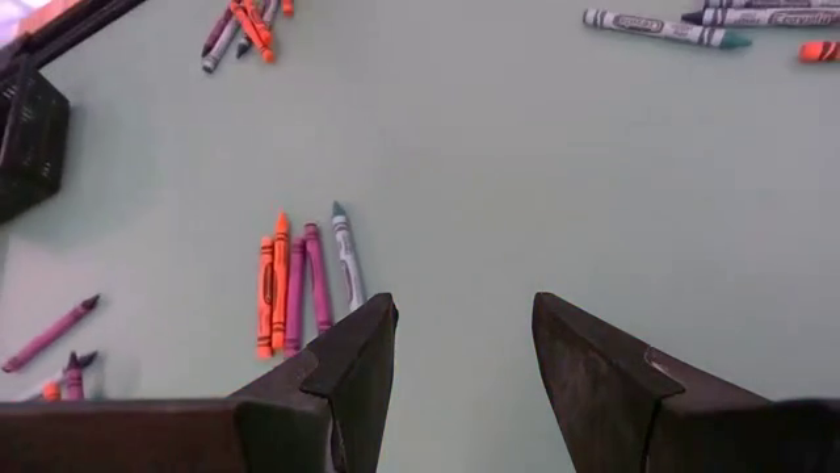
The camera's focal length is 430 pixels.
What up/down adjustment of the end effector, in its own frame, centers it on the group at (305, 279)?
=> down: 60 millimeters
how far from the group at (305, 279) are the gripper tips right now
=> roughly 182 millimeters
